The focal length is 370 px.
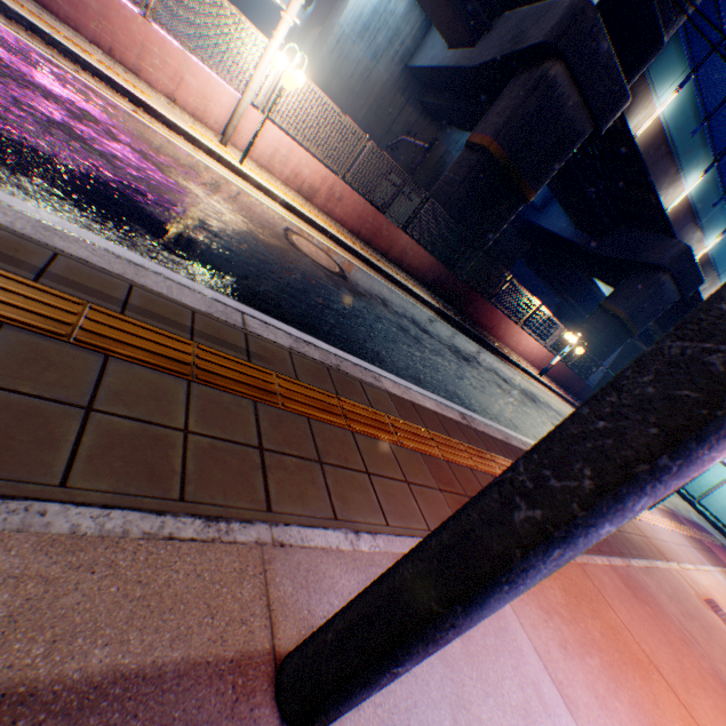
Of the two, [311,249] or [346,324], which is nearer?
[346,324]

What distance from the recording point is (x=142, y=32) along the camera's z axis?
7249 mm

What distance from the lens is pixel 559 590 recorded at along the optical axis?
100.0 inches

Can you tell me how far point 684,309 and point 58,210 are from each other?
36486 millimetres

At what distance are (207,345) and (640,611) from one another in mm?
4158

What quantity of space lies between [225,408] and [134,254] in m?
1.76

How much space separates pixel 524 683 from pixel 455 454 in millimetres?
1665

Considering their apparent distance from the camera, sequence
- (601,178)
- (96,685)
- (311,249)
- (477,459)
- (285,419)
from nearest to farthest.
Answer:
(96,685) < (285,419) < (477,459) < (311,249) < (601,178)

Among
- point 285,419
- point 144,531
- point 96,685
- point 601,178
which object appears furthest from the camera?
point 601,178

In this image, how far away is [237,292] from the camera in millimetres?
3397

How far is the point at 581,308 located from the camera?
51.3 metres

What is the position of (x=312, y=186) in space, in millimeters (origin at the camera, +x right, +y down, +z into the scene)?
(-1370, -4780, 9943)

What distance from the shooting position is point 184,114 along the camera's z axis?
805 centimetres

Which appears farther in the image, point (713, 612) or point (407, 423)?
point (713, 612)

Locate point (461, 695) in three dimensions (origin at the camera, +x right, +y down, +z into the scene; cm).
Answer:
(38, 128, 141)

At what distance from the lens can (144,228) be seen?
10.4ft

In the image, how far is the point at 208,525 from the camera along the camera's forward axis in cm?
128

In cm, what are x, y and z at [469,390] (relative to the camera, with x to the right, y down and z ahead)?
(186, 48, 640)

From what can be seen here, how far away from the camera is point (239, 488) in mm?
1479

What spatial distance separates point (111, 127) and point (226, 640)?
608cm

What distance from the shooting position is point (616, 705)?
1971 mm

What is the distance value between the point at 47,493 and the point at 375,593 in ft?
3.16

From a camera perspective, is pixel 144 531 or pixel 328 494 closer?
pixel 144 531
